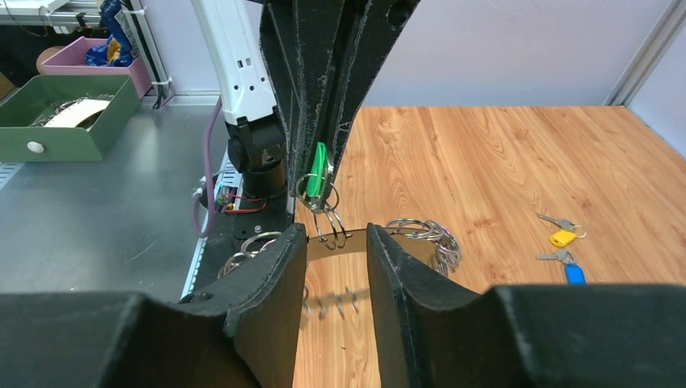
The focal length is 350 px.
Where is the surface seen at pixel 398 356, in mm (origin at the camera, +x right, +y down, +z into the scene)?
(13, 36, 76)

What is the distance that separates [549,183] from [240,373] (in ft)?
2.094

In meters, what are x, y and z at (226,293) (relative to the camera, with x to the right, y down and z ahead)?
(-0.025, 0.023, 0.077)

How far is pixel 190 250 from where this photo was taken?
47.0cm

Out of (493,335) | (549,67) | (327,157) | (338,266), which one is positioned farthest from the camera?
(549,67)

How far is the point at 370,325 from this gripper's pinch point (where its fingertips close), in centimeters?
29.4

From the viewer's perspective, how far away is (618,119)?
722 millimetres

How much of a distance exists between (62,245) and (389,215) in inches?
18.14

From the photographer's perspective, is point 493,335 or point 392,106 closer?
point 493,335

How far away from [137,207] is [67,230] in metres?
0.093

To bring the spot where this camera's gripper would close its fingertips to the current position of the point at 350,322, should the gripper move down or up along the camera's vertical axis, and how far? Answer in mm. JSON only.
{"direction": "down", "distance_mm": 136}

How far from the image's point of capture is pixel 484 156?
2.058ft

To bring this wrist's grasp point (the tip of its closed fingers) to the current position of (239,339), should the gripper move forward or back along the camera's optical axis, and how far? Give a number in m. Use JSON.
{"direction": "back", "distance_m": 0.094}

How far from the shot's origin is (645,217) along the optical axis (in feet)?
1.742

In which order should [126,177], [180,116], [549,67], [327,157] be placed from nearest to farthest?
[327,157]
[126,177]
[180,116]
[549,67]

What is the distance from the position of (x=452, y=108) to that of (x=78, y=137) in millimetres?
695

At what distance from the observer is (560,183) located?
0.580 metres

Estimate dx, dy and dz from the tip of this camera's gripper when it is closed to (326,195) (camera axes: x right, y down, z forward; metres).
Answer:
(0.000, -0.017, 0.000)

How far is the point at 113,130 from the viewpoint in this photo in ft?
2.046

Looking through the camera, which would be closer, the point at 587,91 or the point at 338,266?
the point at 338,266

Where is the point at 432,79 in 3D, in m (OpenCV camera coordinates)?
(0.201, -0.243, 0.749)

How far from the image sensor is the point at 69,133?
550 millimetres

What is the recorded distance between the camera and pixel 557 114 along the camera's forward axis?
0.729 metres

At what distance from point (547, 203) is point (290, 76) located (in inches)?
21.23

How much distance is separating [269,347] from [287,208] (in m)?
0.453

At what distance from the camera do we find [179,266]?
0.454m

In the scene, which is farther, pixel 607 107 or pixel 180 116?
pixel 607 107
